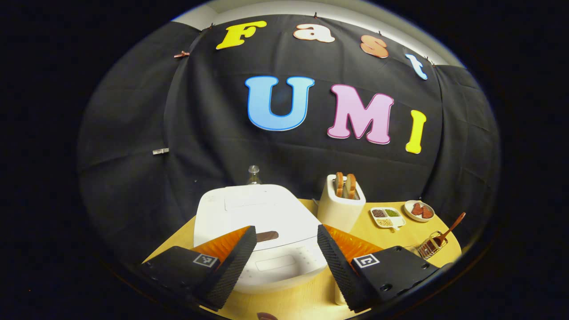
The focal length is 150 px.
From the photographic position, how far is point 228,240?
0.11 m

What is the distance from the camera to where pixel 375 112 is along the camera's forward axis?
55.0cm

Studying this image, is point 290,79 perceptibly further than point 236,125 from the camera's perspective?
No

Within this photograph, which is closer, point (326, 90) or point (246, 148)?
point (326, 90)

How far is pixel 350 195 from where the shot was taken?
0.40 metres

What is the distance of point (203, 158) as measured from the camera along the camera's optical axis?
704 millimetres

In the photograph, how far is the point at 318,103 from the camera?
22.75 inches

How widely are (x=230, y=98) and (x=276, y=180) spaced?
520 mm

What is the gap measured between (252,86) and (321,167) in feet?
1.83

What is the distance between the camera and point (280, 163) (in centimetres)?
67.8

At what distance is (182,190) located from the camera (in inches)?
28.01

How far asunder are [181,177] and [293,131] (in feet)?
2.42

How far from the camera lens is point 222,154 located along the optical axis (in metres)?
0.69

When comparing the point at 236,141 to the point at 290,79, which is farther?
the point at 236,141

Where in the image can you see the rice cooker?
(258, 213)

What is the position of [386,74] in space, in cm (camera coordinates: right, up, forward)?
(53.2, 52.9, 46.3)

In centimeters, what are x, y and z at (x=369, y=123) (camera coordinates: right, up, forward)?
(39.9, 21.6, 57.3)

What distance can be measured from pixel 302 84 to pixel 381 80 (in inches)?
16.74
